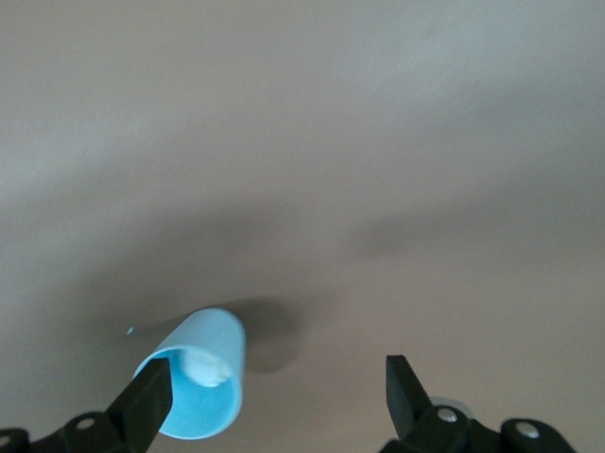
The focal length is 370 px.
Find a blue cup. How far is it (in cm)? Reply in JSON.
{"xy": [202, 349], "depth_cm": 24.2}
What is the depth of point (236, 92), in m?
0.285
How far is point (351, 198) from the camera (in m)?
0.304
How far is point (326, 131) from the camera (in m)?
0.291
